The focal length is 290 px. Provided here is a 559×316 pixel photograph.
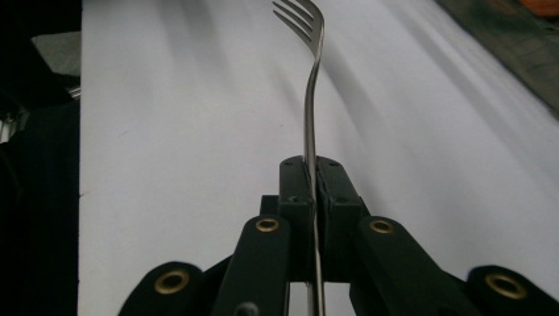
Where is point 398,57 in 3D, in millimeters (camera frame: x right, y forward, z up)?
(76, 181, 64)

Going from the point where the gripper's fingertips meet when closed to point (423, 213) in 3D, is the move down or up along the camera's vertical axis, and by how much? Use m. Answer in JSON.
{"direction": "down", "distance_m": 0.020}

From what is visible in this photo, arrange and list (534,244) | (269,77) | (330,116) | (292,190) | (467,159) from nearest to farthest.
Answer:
1. (292,190)
2. (534,244)
3. (467,159)
4. (330,116)
5. (269,77)

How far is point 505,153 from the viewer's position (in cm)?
14.3

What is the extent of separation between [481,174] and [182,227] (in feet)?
0.507

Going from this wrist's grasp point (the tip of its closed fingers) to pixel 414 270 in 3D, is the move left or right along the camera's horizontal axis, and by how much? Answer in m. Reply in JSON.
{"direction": "right", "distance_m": 0.017}

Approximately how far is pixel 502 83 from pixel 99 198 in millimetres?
243

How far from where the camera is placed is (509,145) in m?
0.144

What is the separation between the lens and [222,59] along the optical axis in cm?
20.8

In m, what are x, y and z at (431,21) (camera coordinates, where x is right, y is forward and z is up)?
(0.102, 0.190, 0.091)

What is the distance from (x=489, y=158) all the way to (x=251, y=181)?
0.123m

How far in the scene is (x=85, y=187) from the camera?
17.5cm

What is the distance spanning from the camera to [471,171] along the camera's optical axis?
5.57 inches

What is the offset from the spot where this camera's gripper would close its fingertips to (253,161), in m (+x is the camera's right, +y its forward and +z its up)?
(-0.023, 0.052, 0.005)

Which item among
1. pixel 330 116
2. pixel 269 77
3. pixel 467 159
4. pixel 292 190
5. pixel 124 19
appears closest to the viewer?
pixel 292 190

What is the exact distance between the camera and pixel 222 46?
215mm

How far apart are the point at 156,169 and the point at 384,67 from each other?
0.507 ft

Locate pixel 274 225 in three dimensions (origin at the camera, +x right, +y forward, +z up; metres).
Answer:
(-0.001, 0.068, -0.016)

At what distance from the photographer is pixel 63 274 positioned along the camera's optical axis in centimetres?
22.7

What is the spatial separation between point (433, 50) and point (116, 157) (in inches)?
8.33

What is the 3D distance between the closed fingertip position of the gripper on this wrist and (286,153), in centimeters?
5.2

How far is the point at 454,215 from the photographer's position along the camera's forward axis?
0.134m

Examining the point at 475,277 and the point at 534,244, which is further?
the point at 534,244

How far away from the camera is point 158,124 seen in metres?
0.190

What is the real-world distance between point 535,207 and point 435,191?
0.137ft

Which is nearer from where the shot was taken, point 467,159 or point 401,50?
point 467,159

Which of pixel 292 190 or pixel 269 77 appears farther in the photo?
pixel 269 77
